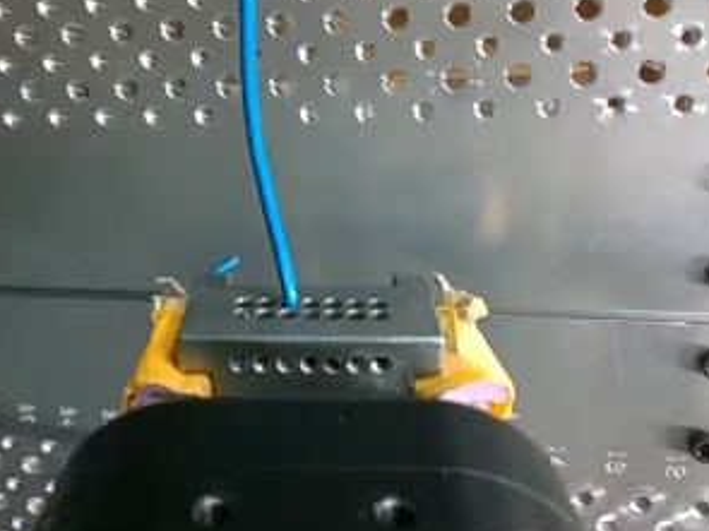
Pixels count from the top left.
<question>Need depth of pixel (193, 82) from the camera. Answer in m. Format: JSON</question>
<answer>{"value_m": 0.273}</answer>
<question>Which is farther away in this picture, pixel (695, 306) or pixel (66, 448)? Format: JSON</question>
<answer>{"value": "pixel (66, 448)"}</answer>
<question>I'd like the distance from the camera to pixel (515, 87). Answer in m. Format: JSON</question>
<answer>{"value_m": 0.253}</answer>
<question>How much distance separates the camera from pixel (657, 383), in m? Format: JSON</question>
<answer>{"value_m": 0.264}</answer>
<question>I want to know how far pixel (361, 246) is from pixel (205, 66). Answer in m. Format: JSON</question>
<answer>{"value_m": 0.089}</answer>
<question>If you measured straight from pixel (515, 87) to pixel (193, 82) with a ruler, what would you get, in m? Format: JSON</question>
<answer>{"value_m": 0.117}</answer>
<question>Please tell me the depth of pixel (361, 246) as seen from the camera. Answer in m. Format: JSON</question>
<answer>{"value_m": 0.275}</answer>
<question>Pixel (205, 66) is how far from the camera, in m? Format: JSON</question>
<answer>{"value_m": 0.271}</answer>
